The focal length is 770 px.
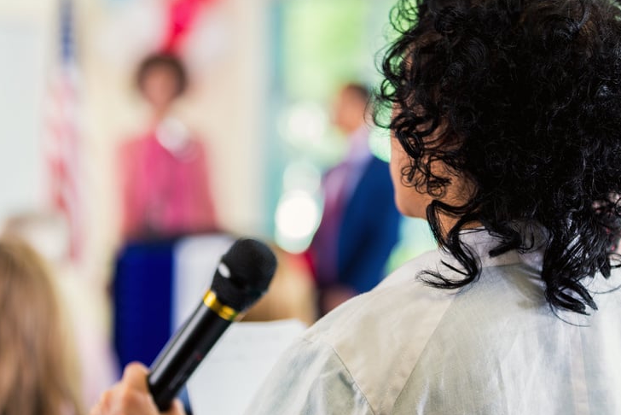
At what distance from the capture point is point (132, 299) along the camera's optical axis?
193 cm

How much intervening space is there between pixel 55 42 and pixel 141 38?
509 millimetres

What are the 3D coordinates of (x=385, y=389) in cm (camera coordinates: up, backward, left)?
(-17, -70, -7)

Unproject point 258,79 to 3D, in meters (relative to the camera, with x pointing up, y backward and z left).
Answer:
(0.81, -4.86, 0.33)

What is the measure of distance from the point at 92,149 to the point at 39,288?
11.0ft

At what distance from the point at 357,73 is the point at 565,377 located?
4.08 m

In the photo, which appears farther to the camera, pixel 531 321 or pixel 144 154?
pixel 144 154

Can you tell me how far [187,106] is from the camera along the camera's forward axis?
15.9 ft

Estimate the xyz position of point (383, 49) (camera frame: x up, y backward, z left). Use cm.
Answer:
(18, -89, -9)

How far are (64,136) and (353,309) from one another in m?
4.27

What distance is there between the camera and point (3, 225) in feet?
10.2

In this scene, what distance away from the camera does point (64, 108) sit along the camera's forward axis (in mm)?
4714

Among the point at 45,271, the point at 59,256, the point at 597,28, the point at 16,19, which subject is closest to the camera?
the point at 597,28

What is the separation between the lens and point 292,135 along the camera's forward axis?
4.95 meters

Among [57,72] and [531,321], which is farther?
[57,72]

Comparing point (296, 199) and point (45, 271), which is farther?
point (296, 199)

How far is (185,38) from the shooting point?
482cm

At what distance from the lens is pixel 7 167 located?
4.39 meters

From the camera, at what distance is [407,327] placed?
72cm

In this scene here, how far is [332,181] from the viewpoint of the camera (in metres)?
3.58

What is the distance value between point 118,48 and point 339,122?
1.89 metres

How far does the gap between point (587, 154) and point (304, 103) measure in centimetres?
424

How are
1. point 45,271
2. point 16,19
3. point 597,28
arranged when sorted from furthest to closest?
1. point 16,19
2. point 45,271
3. point 597,28
